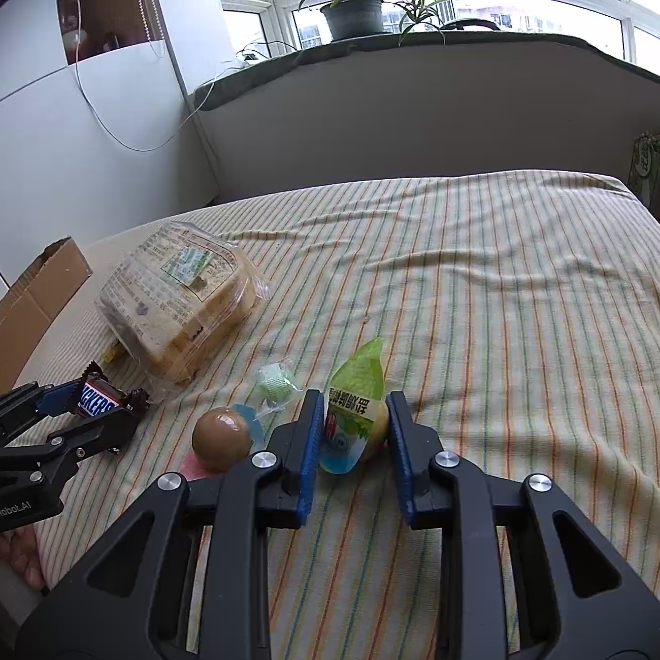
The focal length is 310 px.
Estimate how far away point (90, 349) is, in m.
0.199
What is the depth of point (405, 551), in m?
0.082
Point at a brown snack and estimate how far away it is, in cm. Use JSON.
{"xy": [220, 440], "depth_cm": 10.9}
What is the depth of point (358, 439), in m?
0.097
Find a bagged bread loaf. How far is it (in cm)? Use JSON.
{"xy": [172, 301], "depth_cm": 14.5}
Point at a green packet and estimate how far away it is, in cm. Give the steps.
Position in the image: (358, 384)
Endpoints: (328, 402), (380, 408)
Span in the image = √((380 - 328)² + (408 - 402)²) = 52 px
Real span ≈ 1.8 cm
Distance from the camera = focal length · real span / span in the image = 310 · 1.8 / 52 = 10.7 cm
